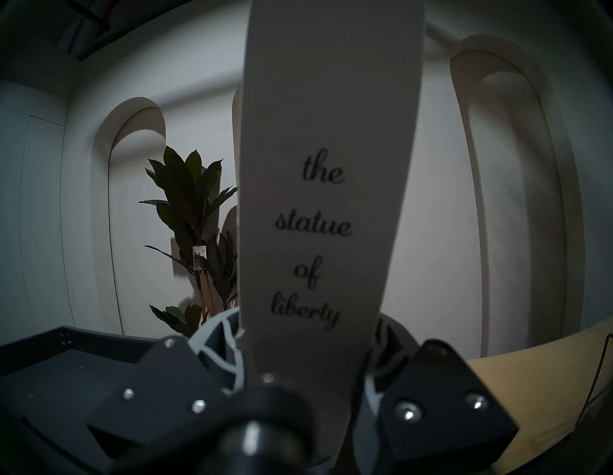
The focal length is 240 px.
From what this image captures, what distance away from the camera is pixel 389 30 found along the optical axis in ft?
0.167

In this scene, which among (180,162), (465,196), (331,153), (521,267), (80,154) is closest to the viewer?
(331,153)

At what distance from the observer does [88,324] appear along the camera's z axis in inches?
63.34

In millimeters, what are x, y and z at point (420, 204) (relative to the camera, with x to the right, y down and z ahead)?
(611, -168, 1178)

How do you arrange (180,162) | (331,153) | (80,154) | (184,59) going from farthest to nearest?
(80,154), (184,59), (180,162), (331,153)

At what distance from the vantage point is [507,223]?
4.133ft

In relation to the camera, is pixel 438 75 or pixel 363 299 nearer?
pixel 363 299

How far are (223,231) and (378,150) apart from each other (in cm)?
139.3

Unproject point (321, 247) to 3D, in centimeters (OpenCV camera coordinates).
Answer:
(0.5, 0.3, 7.0)

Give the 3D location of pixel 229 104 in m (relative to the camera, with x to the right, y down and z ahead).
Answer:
(-0.449, -0.812, 1.351)

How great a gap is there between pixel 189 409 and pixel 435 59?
5.631ft

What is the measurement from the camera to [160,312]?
1.160m

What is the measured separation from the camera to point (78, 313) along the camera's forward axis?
5.341 feet

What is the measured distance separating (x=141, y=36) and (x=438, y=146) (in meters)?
2.421

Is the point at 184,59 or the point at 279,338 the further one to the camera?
the point at 184,59

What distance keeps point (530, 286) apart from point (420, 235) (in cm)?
89.6

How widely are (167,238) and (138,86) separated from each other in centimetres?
118.4

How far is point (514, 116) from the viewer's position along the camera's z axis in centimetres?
123.1

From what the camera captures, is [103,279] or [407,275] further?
[103,279]

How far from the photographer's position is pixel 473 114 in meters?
1.287

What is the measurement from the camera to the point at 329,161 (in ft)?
0.203

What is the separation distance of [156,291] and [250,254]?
6.535ft

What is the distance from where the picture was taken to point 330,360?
0.082 meters
